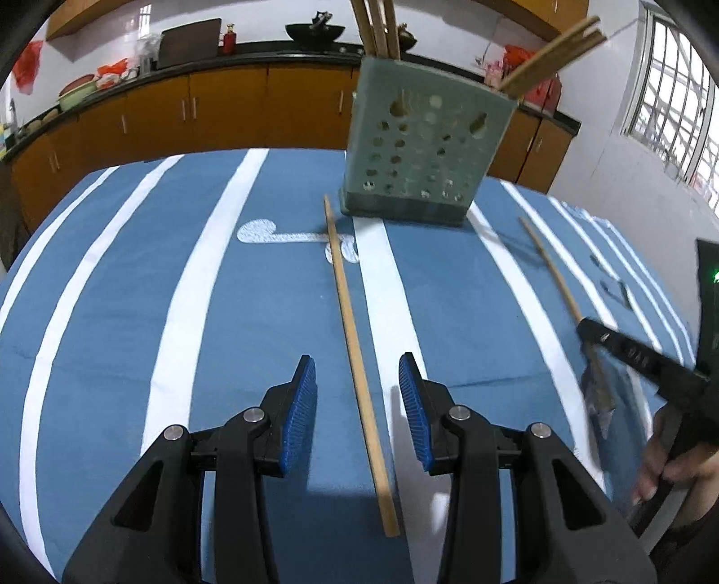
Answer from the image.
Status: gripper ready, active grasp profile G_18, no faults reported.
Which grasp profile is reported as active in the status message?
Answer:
Grasp profile G_18.
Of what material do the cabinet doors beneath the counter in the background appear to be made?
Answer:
The cabinet doors appear to be made of wood.
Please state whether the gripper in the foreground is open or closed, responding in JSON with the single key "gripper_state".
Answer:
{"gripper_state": "open"}
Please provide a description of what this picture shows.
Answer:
A robotic gripper is positioned above a blue and white striped surface bearing wooden chopsticks and a perforated utensil holder, with a kitchen counter and a barred window in the background and part of a hand-held device at the right.
Checking: how far is the green perforated holder located at (422,152) from my camera right now? No need to be exact.
Answer:
About 20 cm
